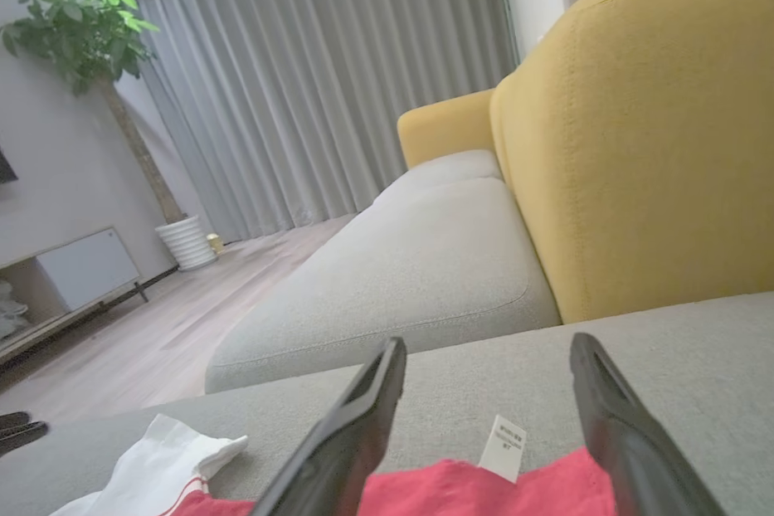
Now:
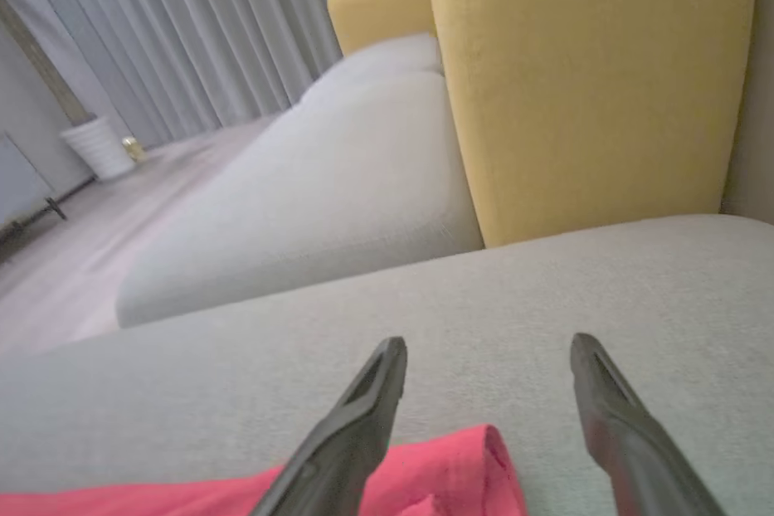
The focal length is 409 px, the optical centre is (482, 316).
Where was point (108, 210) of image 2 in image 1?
[187, 295]
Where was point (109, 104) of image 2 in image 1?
[199, 206]
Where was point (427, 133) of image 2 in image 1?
[499, 224]
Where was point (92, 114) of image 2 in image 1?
[185, 213]
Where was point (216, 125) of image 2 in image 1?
[290, 226]
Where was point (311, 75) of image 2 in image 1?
[377, 186]
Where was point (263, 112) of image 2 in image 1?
[331, 215]
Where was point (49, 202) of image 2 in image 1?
[136, 286]
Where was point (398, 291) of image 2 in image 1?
[504, 357]
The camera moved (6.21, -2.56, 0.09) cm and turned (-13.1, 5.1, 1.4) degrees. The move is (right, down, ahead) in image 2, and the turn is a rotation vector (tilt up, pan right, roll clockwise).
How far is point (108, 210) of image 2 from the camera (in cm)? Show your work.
Match in image 1: (187, 295)
Lens distortion: too large to triangulate
Depth ~ 218.5 cm
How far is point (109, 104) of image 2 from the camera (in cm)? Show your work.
Match in image 1: (199, 206)
Lens distortion: too large to triangulate
Depth ~ 302.2 cm
